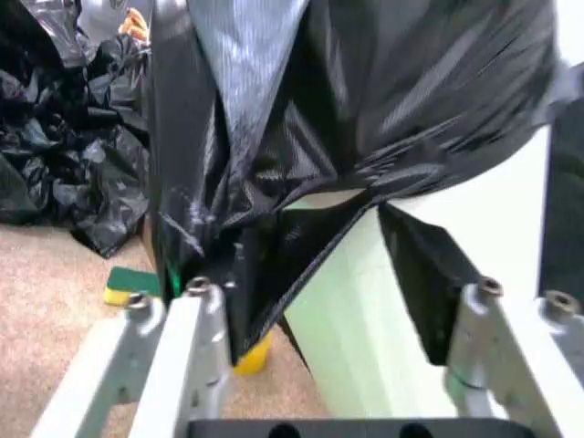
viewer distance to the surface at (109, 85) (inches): 31.4
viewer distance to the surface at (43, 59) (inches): 25.5
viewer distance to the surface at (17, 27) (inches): 22.9
